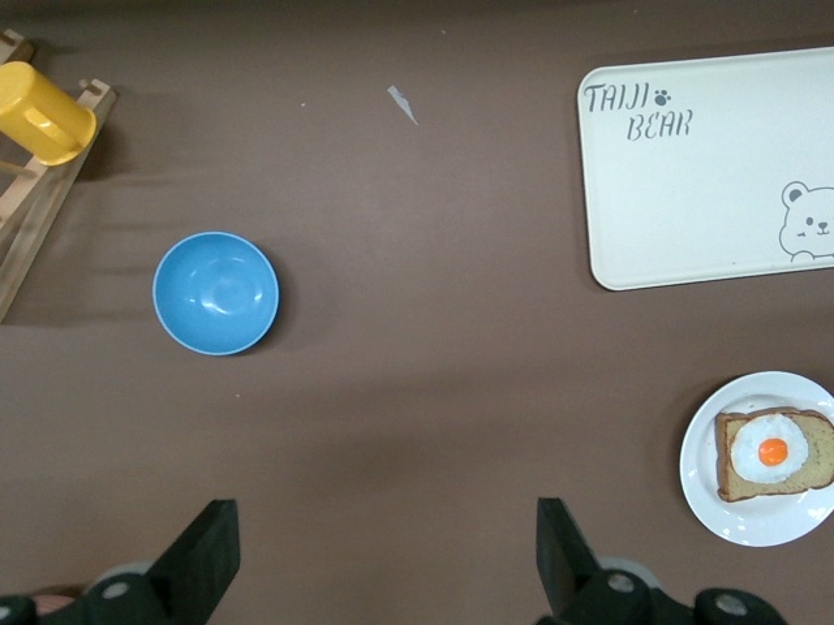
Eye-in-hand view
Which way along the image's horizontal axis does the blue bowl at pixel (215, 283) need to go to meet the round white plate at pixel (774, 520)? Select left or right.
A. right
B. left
A
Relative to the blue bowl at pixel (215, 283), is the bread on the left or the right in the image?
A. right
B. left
A
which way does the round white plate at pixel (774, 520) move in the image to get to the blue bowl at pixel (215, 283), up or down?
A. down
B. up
B
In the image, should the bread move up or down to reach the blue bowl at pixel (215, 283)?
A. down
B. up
B
